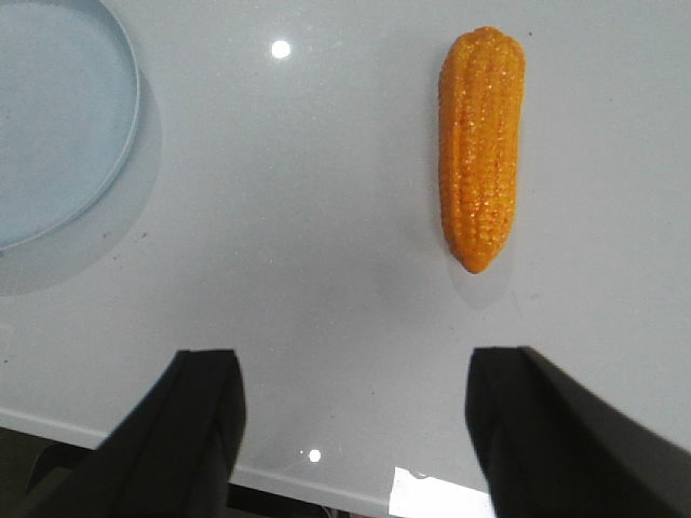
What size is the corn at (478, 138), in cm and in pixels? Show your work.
Real span ≈ 13.6 cm
Edges: (472, 272), (484, 27)
Apparent span = sqrt((484 - 472)^2 + (272 - 27)^2) = 245 px
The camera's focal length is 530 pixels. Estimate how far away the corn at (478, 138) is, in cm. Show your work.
Depth = focal length * real span / apparent span = 530 * 13.6 / 245 = 29.4 cm
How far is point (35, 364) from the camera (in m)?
0.30
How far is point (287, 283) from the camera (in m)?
0.31
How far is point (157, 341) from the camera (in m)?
0.30
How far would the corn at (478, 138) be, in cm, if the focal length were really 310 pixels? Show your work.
Depth = focal length * real span / apparent span = 310 * 13.6 / 245 = 17.2 cm
